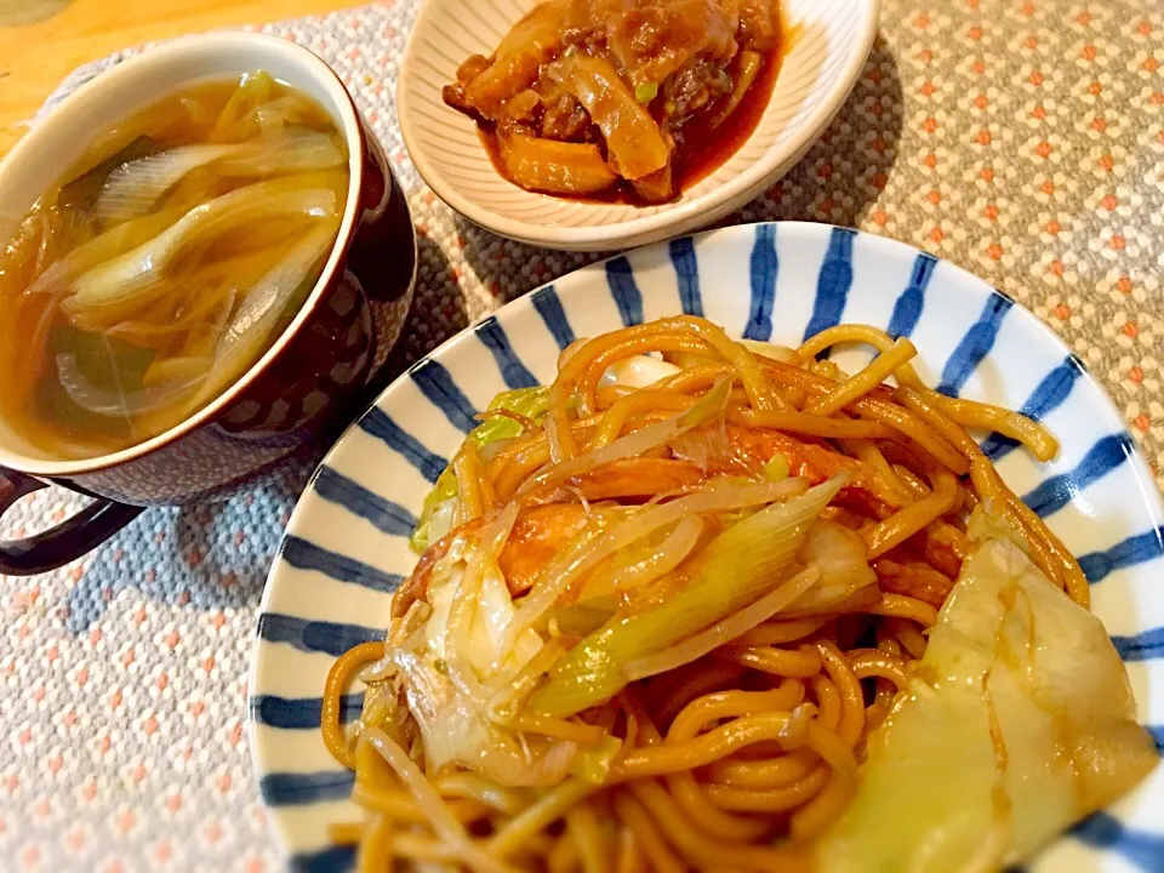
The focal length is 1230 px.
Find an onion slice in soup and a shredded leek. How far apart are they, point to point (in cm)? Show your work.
Onion slice in soup: pixel (190, 235), depth ≈ 32.0 cm
Shredded leek: pixel (690, 605), depth ≈ 25.8 cm
Difference in the image plane ≈ 15.3 cm
Depth difference = 32.0 - 25.8 = 6.2 cm
Total distance = sqrt(difference in the image plane^2 + depth difference^2) = sqrt(15.3^2 + 6.2^2) = 16.5 cm
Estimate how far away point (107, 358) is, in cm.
31.9
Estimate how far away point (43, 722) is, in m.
0.332
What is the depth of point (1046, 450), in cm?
28.7
